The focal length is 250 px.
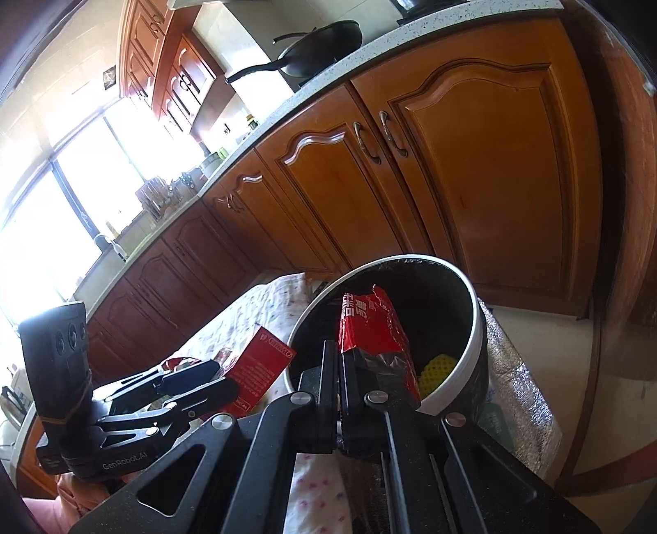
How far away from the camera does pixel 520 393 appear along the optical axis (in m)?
0.310

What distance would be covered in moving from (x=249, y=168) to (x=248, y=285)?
3.197 feet

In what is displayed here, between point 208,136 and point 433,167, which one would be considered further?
point 208,136

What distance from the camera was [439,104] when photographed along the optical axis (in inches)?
14.00

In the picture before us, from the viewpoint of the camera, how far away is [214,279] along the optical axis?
154.2 centimetres

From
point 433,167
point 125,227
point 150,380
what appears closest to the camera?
point 150,380

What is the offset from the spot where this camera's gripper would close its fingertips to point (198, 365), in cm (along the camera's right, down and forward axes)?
(-11.4, 3.4, 5.3)

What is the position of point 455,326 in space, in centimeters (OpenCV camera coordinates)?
(15.0, 5.6, 28.2)

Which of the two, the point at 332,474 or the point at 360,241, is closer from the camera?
the point at 332,474

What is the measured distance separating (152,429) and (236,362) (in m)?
0.091

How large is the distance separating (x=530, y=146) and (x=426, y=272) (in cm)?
34.2

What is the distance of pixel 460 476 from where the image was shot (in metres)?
0.046

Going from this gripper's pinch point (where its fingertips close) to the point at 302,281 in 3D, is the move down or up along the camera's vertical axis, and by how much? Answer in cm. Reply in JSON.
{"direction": "up", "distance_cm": 3.6}

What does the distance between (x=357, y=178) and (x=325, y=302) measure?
0.432 m

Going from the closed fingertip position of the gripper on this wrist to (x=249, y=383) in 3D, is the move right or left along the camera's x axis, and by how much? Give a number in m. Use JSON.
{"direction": "left", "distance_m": 0.065}

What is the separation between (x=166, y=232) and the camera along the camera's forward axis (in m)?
1.318

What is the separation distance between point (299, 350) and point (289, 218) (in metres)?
0.792

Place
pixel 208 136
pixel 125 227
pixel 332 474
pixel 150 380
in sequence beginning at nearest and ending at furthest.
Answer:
pixel 150 380, pixel 332 474, pixel 125 227, pixel 208 136

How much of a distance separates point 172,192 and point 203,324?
40.27 inches

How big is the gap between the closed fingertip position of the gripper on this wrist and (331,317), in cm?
18.9

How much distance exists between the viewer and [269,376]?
18.5cm

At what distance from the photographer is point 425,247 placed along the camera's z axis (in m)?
0.669

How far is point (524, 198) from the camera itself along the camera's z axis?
384 millimetres

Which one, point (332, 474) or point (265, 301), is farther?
point (265, 301)

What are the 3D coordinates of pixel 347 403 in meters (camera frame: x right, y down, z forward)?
(0.005, 0.042, 0.079)

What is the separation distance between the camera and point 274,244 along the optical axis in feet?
4.129

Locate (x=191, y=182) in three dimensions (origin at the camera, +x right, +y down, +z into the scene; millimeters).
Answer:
(-1101, -769, 1640)
